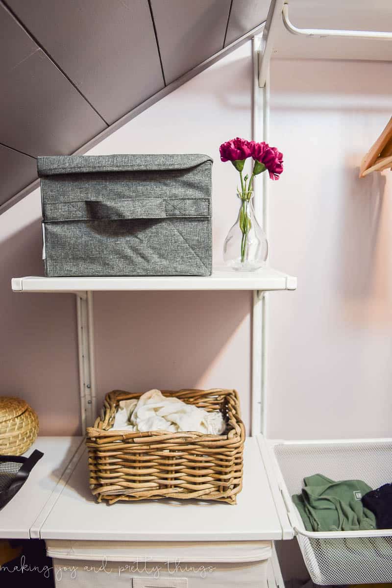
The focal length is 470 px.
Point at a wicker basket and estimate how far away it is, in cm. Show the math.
Pixel: (167, 454)
Opposite edges: (88, 462), (242, 447)
Apparent size = sqrt((242 - 88)^2 + (462 - 447)^2) = 155 px
True size ≈ 33.2 cm
Distance = focal length * true size / apparent size = 470 * 33.2 / 155 = 100.7 cm
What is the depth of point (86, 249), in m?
1.006
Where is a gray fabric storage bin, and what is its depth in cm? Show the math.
Pixel: (126, 214)
Opposite edges: (43, 212), (209, 217)
Apparent size = sqrt((209 - 43)^2 + (217 - 212)^2) = 166 px
True size ≈ 35.5 cm
Distance = focal length * true size / apparent size = 470 * 35.5 / 166 = 100.5 cm
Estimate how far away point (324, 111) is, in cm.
131.8
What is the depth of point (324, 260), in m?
1.358
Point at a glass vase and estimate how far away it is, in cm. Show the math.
Pixel: (245, 240)
Opposite edges: (244, 271), (248, 194)
Apparent size = sqrt((248 - 244)^2 + (271 - 194)^2) = 77 px
True size ≈ 18.6 cm
Distance = focal length * true size / apparent size = 470 * 18.6 / 77 = 113.5 cm
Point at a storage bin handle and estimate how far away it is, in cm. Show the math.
Pixel: (127, 209)
Opposite edges: (43, 211), (209, 207)
Apparent size = sqrt((209 - 43)^2 + (211 - 207)^2) = 166 px
True size ≈ 35.1 cm
Distance = focal length * true size / apparent size = 470 * 35.1 / 166 = 99.4 cm
